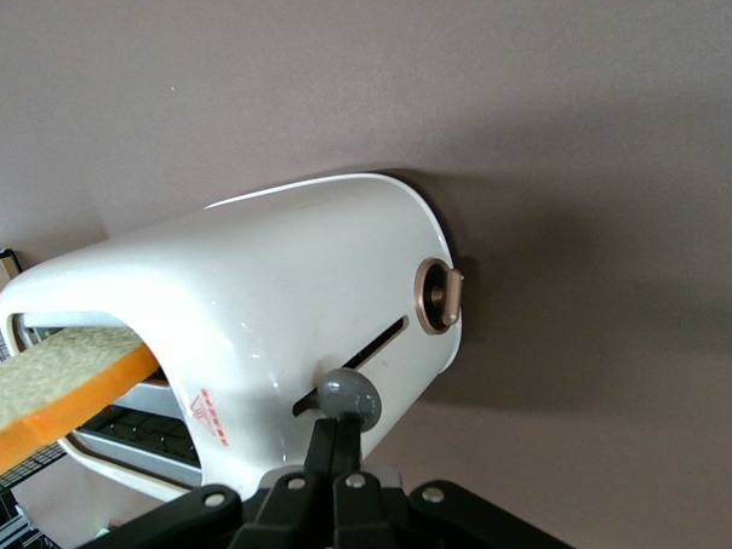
Need depth of the point at x=505, y=232 from the camera. Use centimeters.
It's roughly 25.2 cm from the lens.

Compute the norm of the vector from the point at x=188, y=179 to the copper dial at x=440, y=295. Use centimeters.
My estimate is 24.7 cm.

Is the point at x=188, y=179 less than 80 cm out from the lens?
yes

Estimate, in the real 3D scene, the distance from the grey button at x=349, y=395 to the point at x=12, y=442. Use centimeters.
Roughly 12.8 cm in a straight line.

How much distance separates the camera from the grey button at x=349, y=395 (centimeters)?
Roughly 15.6 cm.

Compute the norm of the vector from the point at x=188, y=224 to the point at x=505, y=232. Use centimeters.
Estimated: 16.2 cm.

